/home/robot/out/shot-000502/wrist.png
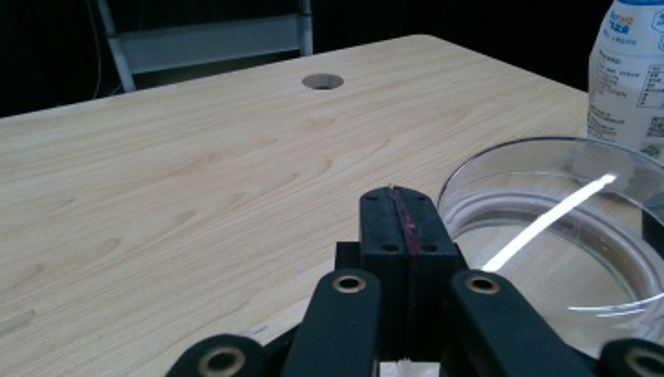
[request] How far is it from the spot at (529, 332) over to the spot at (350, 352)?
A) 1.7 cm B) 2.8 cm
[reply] B)
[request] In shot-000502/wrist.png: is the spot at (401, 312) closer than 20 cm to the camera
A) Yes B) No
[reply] A)
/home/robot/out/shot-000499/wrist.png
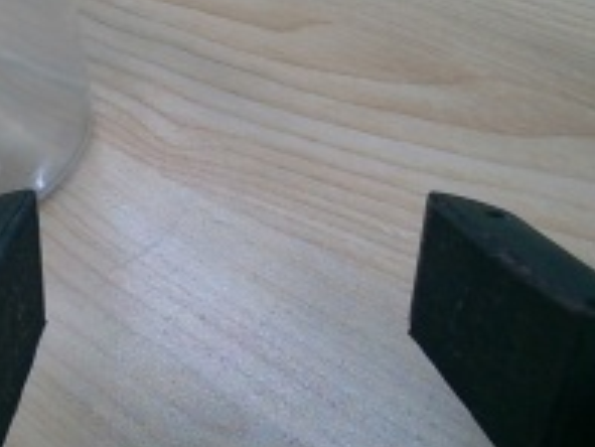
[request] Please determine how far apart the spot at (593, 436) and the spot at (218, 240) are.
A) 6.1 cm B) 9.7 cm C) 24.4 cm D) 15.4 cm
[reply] B)
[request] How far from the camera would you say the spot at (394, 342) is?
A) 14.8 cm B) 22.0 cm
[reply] A)
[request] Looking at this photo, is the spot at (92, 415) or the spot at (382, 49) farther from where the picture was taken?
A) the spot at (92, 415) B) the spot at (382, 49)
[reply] B)
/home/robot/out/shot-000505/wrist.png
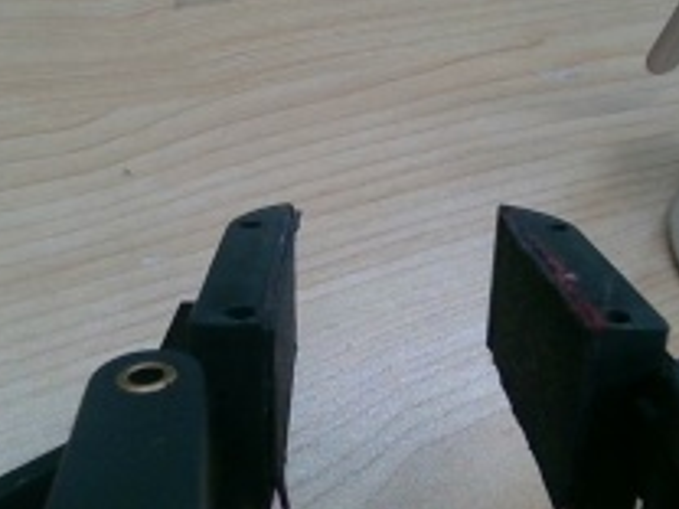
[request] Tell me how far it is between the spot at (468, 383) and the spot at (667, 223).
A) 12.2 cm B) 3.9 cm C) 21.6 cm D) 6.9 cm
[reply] A)
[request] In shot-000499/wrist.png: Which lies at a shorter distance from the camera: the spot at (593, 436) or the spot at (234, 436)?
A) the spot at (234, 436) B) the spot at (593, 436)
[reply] B)
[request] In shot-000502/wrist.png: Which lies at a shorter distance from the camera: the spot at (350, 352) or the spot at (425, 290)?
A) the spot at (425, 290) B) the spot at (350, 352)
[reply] B)
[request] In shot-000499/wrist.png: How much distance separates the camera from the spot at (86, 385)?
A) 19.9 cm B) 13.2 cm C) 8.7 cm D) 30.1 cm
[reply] B)
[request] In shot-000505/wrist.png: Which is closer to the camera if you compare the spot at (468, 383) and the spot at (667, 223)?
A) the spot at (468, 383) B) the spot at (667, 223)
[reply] A)
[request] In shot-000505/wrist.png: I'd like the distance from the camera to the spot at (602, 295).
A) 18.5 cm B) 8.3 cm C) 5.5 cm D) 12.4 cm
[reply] B)
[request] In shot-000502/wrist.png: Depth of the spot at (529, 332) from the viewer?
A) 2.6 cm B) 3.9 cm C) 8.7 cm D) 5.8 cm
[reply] D)
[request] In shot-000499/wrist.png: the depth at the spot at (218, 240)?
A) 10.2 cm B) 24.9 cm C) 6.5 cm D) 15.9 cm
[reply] D)
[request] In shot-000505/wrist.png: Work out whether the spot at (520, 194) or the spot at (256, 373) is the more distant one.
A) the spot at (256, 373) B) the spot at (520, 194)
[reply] B)
